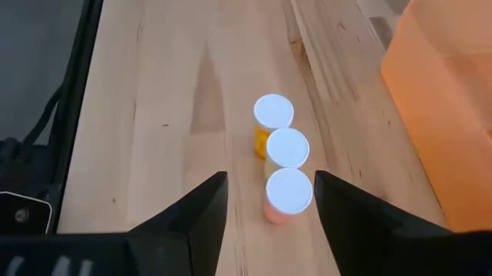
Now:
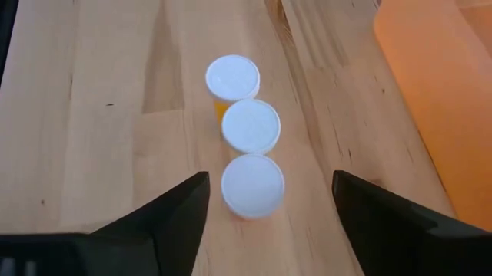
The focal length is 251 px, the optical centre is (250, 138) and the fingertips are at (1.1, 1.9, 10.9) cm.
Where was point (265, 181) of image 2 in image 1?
[298, 188]
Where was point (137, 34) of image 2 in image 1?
[187, 69]
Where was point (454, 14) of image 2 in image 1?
[438, 63]
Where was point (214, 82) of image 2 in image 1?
[259, 114]
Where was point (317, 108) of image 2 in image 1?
[334, 134]
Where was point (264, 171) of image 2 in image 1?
[297, 182]
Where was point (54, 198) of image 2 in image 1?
[122, 197]
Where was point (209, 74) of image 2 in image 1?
[256, 108]
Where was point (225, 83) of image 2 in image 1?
[269, 115]
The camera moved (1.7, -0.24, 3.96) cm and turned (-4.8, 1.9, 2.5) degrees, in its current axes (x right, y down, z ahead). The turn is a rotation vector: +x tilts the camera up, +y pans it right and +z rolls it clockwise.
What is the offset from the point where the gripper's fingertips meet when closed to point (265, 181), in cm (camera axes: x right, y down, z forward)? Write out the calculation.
In image 1: (298, 188)
Lens distortion: small
With the camera's turn undone = (298, 188) rotated by (4.8, -1.9, -2.5) degrees = (291, 164)
Disparity in x = 291 - 265 = 26 px
Pixels from centre = 291 - 250 = 41 px
Depth = (focal length * move right - pixels from centre * move ahead) / disparity = (251 * 1.7 - 41 * 3.96) / 26 = (426.7 - 162.36) / 26 = 264.34 / 26 = 10.2 cm
Right of the camera = (x - centre x) * depth / focal length = (265 - 250) * 10.2 / 251 = 0.6 cm
Down from the camera = (y - centre y) * depth / focal length = (181 - 138) * 10.2 / 251 = 1.7 cm
Offset = (right, down, depth) - fingertips = (0.6, 1.7, 10.2) - (1.1, 1.9, 10.9) = (-0.5, -0.2, -0.7) cm
Between the fingers? yes
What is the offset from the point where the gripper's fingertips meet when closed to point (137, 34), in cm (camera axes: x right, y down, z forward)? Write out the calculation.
In image 1: (187, 69)
Lens distortion: small
With the camera's turn undone = (187, 69) rotated by (4.8, -1.9, -2.5) degrees = (173, 48)
Disparity in x = 173 - 137 = 36 px
Pixels from centre = 173 - 250 = -77 px
Depth = (focal length * move right - pixels from centre * move ahead) / disparity = (251 * 1.7 - (-77) * 3.96) / 36 = (426.7 - (-304.92)) / 36 = 731.62 / 36 = 20.3 cm
Right of the camera ~ -9.2 cm
Down from the camera ~ -8.6 cm
Offset = (right, down, depth) - fingertips = (-9.2, -8.6, 20.3) - (1.1, 1.9, 10.9) = (-10.3, -10.5, 9.4) cm
Between the fingers? no
